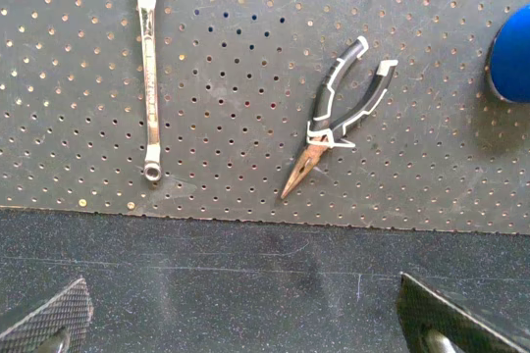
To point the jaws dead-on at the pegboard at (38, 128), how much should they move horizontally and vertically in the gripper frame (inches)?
8.4 inches left; 0.9 inches down

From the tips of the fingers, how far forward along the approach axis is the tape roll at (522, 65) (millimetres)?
244 millimetres

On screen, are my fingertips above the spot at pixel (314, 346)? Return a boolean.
True

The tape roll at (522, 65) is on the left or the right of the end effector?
Right

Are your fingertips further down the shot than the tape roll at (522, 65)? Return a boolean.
True

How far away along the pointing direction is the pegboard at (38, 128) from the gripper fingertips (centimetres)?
22.1 centimetres

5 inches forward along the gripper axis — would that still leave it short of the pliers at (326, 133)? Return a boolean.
True

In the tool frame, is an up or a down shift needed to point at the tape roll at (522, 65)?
Up

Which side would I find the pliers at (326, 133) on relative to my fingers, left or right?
Right

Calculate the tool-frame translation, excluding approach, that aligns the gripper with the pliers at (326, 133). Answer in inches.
2.9 inches right; 1.1 inches down

